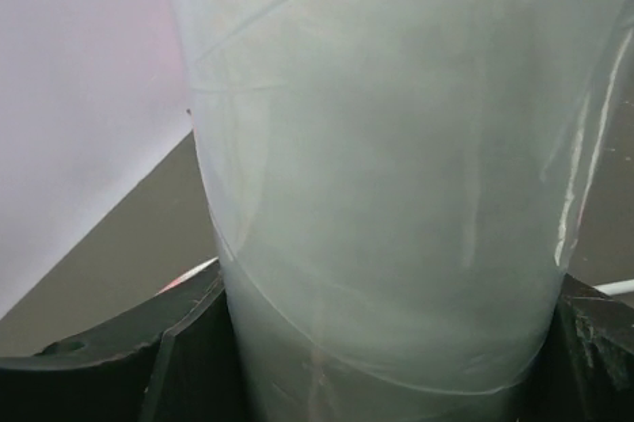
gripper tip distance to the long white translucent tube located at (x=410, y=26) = 100 mm.
